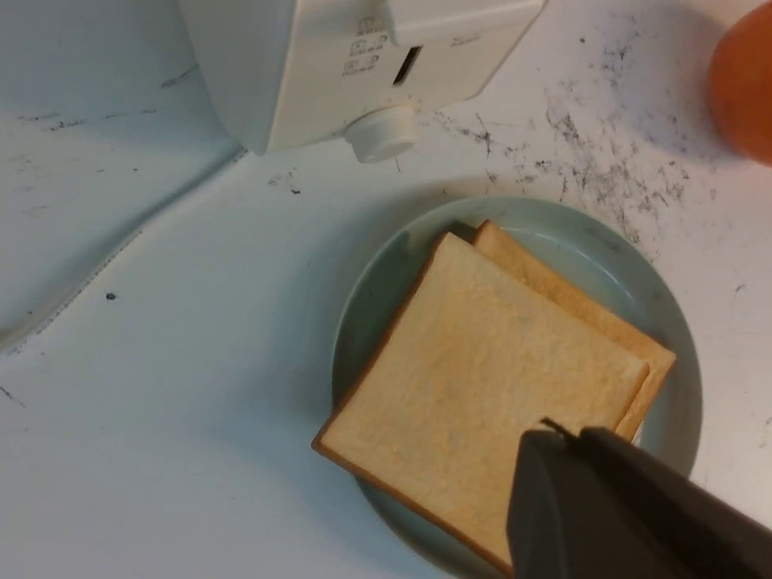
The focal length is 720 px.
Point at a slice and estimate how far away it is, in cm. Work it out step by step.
Position in the image: (489, 363)
Edge pixels: (415, 509), (549, 300)
Size in the image = sqrt((549 - 415)^2 + (509 - 300)^2) = 248 px
Actual size: about 11.4 cm
Distance = focal length * actual size / size in the image = 720 * 11.4 / 248 = 33.1 cm
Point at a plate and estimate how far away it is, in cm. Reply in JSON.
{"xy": [560, 234], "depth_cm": 37.6}
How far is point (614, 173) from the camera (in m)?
0.392
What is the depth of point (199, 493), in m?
0.329
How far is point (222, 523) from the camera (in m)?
0.328
